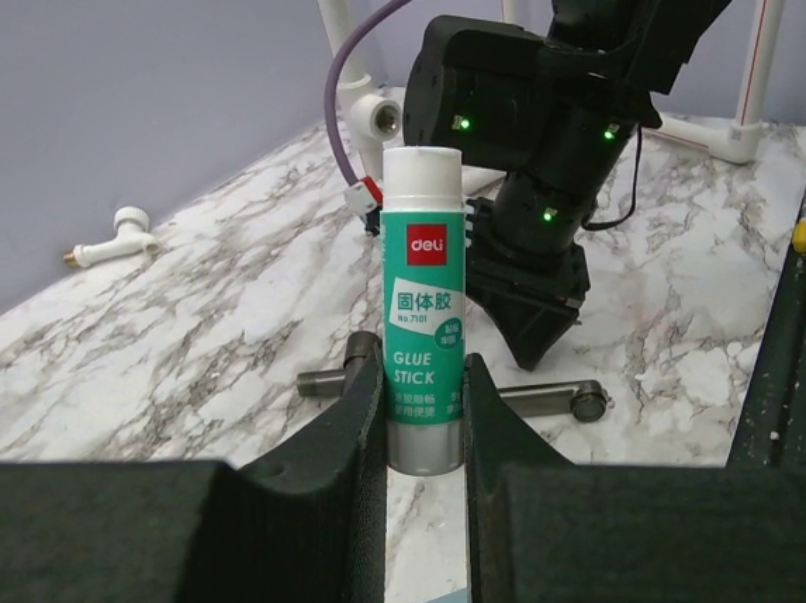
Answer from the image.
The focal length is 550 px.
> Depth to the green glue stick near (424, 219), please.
about 0.119 meters
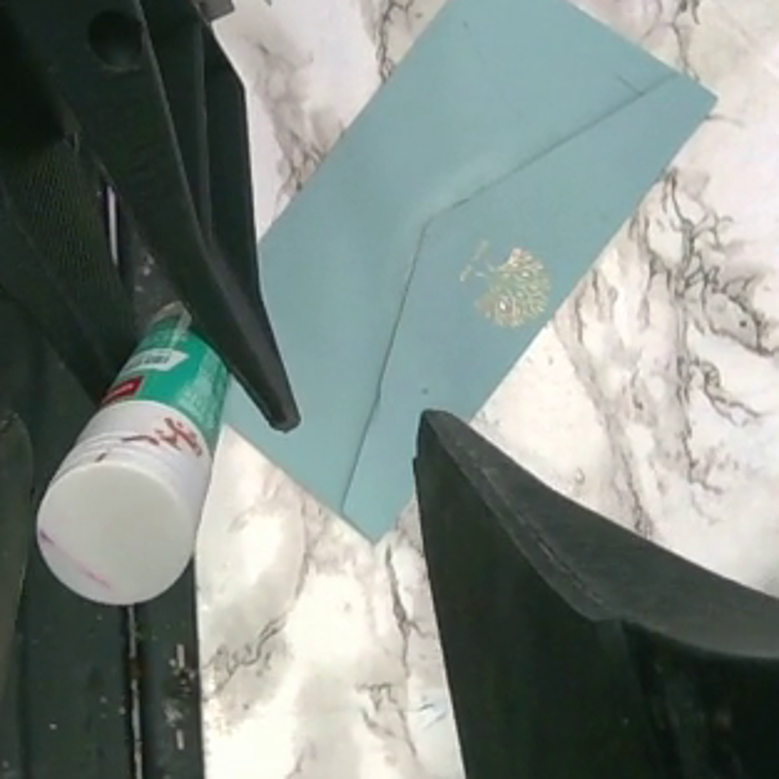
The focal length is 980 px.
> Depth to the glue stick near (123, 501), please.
about 0.130 meters
